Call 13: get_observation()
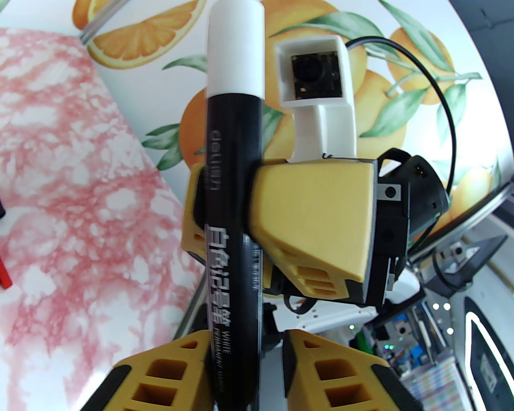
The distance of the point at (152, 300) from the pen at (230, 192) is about 39.0 centimetres.
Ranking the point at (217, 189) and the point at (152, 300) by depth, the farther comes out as the point at (152, 300).
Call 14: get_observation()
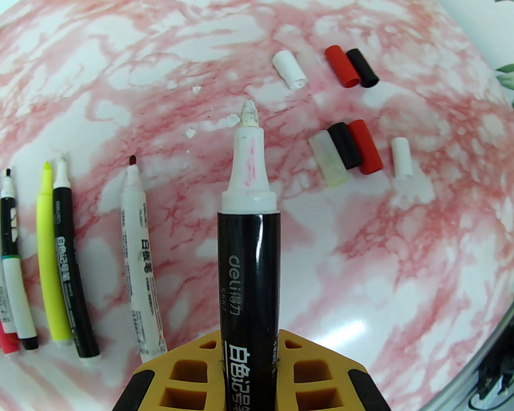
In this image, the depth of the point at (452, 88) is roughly 23.2 centimetres.
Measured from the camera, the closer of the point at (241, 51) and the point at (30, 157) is the point at (30, 157).
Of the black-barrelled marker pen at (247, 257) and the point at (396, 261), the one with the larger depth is the point at (396, 261).
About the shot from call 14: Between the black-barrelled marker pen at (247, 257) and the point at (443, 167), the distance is 23.1 centimetres.
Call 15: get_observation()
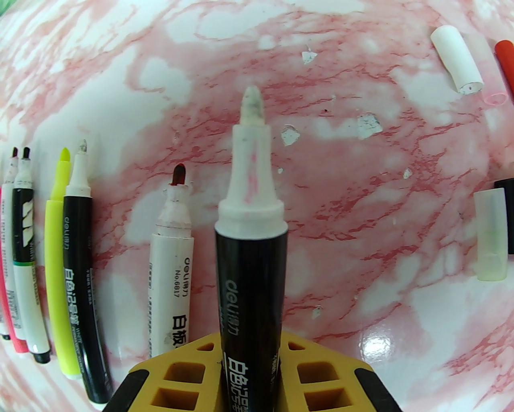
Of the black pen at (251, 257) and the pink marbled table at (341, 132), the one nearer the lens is the black pen.
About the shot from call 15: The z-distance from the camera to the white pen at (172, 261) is 8.7 centimetres.
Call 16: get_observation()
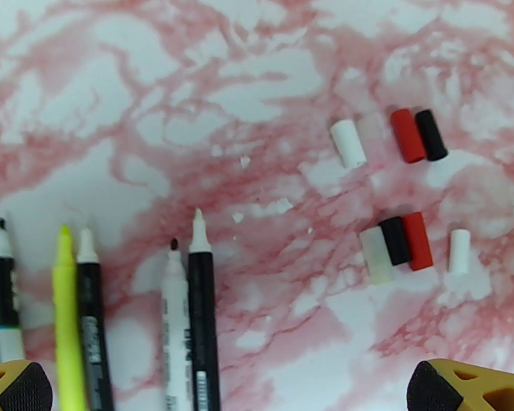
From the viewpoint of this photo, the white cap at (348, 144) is 27.0 centimetres away.
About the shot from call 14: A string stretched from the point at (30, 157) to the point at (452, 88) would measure 44.0 centimetres.
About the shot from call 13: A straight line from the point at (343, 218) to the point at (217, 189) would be 3.2 centimetres long.
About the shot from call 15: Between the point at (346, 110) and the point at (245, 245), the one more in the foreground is the point at (245, 245).
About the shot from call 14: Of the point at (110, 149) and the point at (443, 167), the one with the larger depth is the point at (443, 167).
